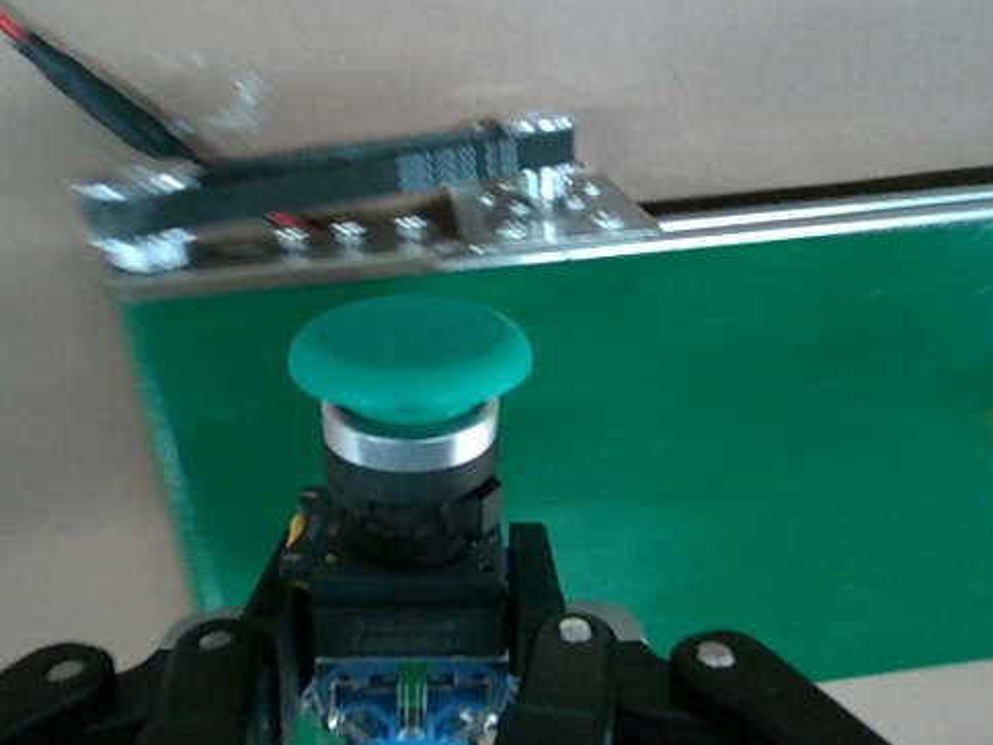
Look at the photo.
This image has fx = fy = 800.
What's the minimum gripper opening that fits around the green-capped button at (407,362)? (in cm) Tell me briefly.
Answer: To grasp the green-capped button at (407,362), the gripper must open about 3.9 centimetres.
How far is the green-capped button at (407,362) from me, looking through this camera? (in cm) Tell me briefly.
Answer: Relative to the camera, the green-capped button at (407,362) sits at a depth of 12.6 centimetres.
